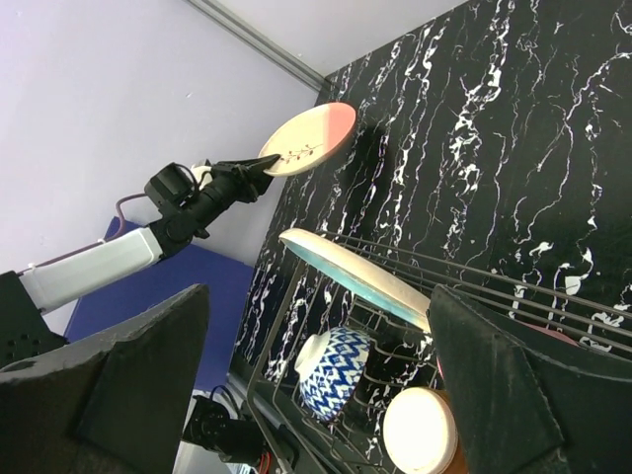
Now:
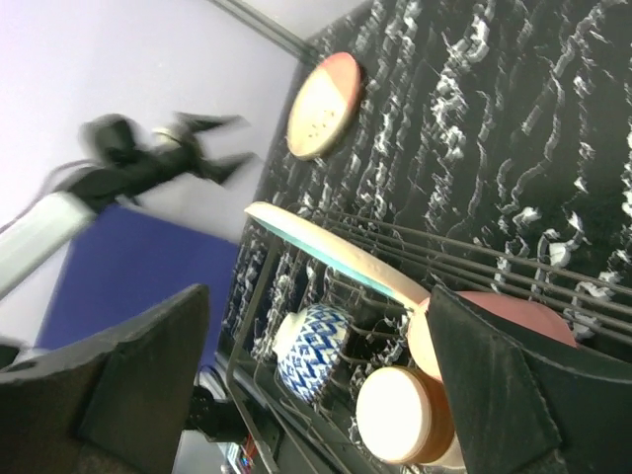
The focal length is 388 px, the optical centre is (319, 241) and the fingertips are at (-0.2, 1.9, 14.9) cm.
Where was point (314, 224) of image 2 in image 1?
[339, 246]
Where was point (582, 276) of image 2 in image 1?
[596, 304]
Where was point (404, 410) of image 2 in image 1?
[431, 427]
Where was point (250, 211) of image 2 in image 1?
[283, 235]
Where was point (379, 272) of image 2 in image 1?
[402, 293]
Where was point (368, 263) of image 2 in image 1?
[392, 284]
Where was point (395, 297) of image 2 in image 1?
[414, 321]
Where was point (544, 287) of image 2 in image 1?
[561, 316]
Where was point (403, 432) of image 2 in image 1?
[431, 448]
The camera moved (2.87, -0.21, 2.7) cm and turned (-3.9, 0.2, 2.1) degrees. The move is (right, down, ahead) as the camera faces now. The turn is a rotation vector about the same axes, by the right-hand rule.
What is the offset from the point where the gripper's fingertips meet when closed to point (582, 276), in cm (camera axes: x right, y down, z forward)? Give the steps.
In image 1: (596, 304)
Lens distortion: small, but the point shifts too little to triangulate reliably
Estimated depth ~ 30.1 cm
Right of the camera ~ 20.6 cm
Down from the camera ~ 2.7 cm
From the fingertips = (right, down, depth) - fingertips = (20.6, 2.7, 30.1) - (-0.2, 1.9, 14.9) = (20.8, 0.8, 15.2) cm
Is that point where the fingertips would close? no
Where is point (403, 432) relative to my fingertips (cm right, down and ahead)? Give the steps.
In image 1: (431, 448)
Lens distortion: small
With the camera's turn undone = (431, 448) rotated by (3.9, -0.2, -2.1) degrees = (433, 411)
Disparity in x = 433 - 403 = 30 px
Pixels from centre = 433 - 319 = 114 px
Depth = (focal length * move right - pixels from centre * move ahead) / disparity = (388 * 2.87 - 114 * 2.7) / 30 = (1113.56 - 307.8) / 30 = 805.76 / 30 = 26.9 cm
Right of the camera ~ 5.8 cm
Down from the camera ~ 13.4 cm
From the fingertips = (right, down, depth) - fingertips = (5.8, 13.4, 26.9) - (-0.2, 1.9, 14.9) = (6.0, 11.5, 12.0) cm
Is that point where the fingertips would close? no
